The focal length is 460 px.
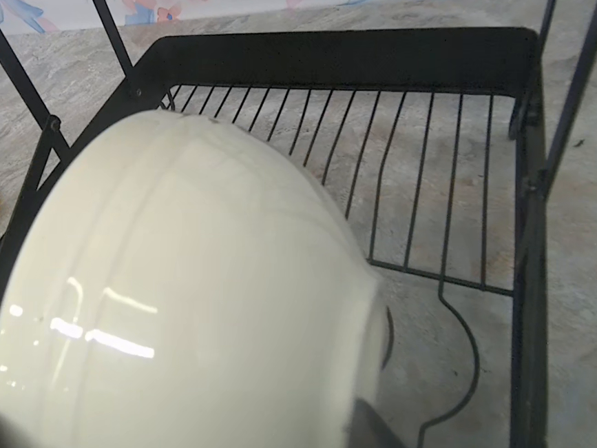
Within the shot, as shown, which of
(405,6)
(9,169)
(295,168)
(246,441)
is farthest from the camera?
(405,6)

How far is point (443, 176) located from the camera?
35.4cm

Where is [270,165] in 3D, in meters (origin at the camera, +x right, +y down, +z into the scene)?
(-0.007, -0.012, 0.105)

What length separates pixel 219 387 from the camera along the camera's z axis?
8.1 centimetres

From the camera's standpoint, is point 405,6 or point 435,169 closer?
point 435,169

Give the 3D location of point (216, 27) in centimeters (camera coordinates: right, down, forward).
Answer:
(-9.6, -21.7, 52.4)

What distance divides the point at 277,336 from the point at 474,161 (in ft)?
0.991

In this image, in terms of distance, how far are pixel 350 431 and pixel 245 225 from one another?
40 millimetres

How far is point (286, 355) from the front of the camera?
0.286ft

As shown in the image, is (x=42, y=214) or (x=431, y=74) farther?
(x=431, y=74)

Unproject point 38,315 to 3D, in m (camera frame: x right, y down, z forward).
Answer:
(-0.047, 0.016, 0.078)

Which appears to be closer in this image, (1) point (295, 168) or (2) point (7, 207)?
(1) point (295, 168)

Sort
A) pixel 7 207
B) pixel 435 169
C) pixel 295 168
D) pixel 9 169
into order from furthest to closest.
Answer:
1. pixel 9 169
2. pixel 7 207
3. pixel 435 169
4. pixel 295 168

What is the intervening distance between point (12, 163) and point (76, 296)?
43.7cm

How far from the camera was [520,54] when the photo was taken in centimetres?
33.6

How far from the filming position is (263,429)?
0.084 meters

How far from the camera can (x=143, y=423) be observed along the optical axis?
0.078 meters

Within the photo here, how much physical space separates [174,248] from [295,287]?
2.3cm

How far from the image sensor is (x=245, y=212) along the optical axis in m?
0.092

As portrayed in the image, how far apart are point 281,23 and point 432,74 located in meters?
0.206

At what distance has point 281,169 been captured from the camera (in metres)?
0.106

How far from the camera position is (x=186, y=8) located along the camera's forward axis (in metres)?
0.571

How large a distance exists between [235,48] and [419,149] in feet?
0.526
